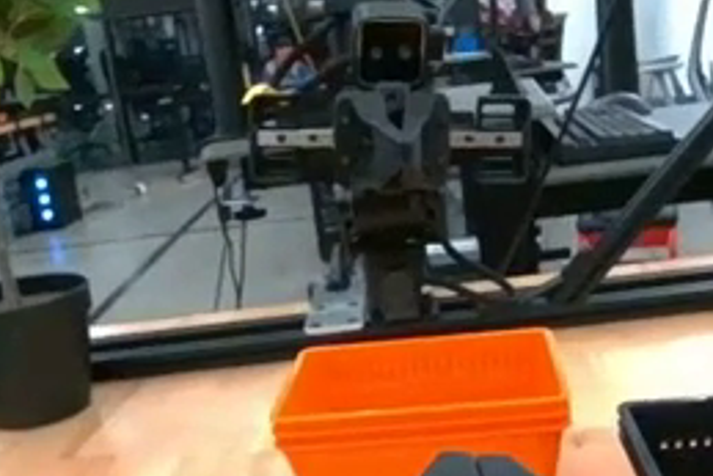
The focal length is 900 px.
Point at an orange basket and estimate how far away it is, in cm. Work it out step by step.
Position in the image: (364, 438)
Endpoints: (278, 444), (567, 408)
Apparent span = sqrt((567 - 278)^2 + (444 - 408)^2) = 291 px
Actual span ≈ 14.9 cm
Distance = focal length * actual span / apparent span = 900 * 14.9 / 291 = 46.1 cm
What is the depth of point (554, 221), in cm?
121.3
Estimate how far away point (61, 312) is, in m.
0.673
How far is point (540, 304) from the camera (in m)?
0.785
